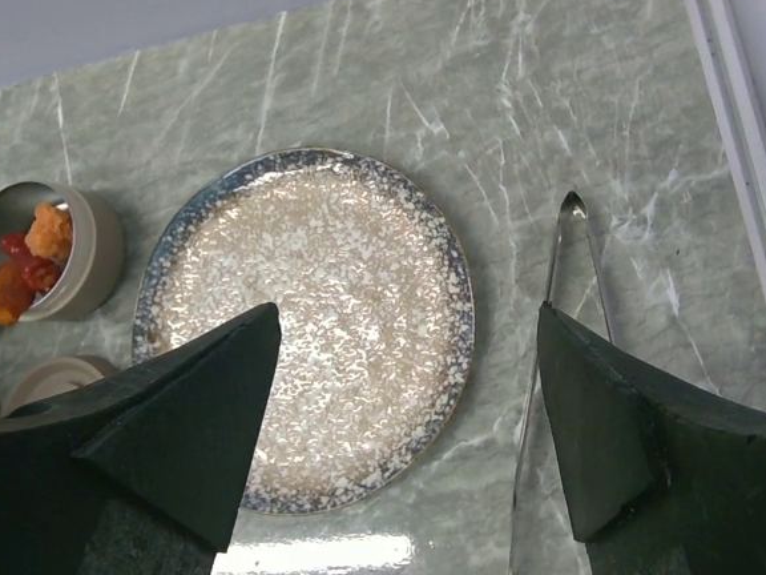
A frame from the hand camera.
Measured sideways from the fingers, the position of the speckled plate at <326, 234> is 7.2 cm to the left.
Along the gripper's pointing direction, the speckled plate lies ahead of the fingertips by 19.2 cm.
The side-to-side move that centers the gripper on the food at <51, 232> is 28.0 cm to the left.
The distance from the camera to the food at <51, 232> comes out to 39.4 cm.
